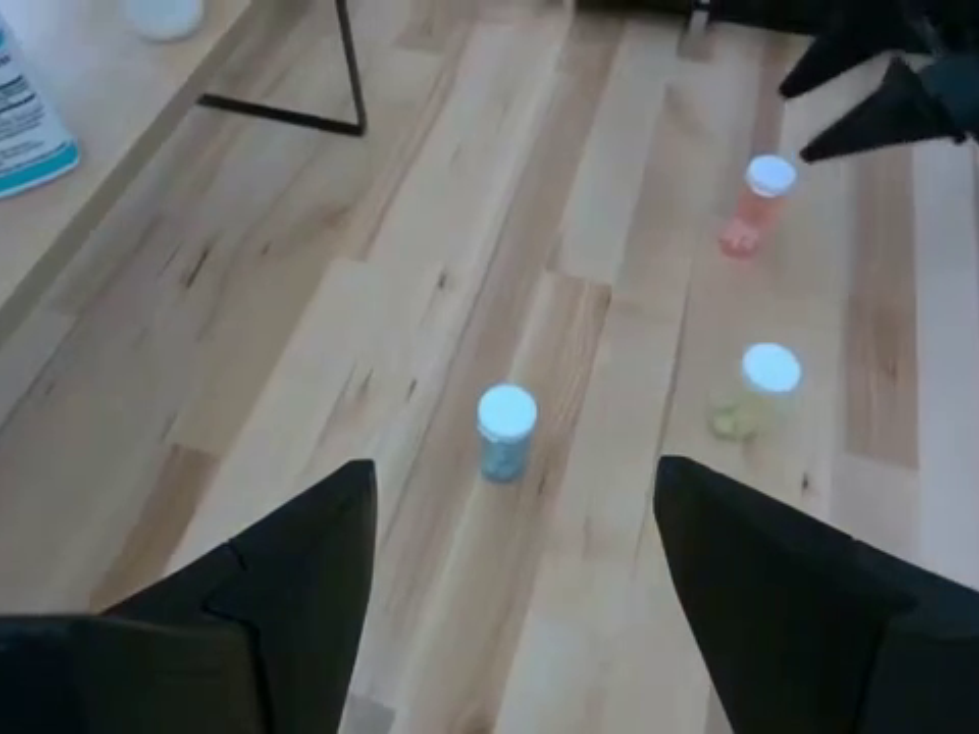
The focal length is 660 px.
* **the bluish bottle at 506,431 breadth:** 2.5 centimeters.
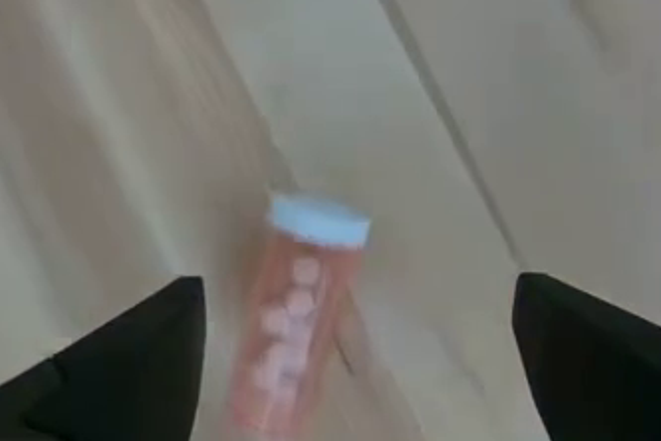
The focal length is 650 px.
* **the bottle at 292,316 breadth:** 2.8 centimeters.
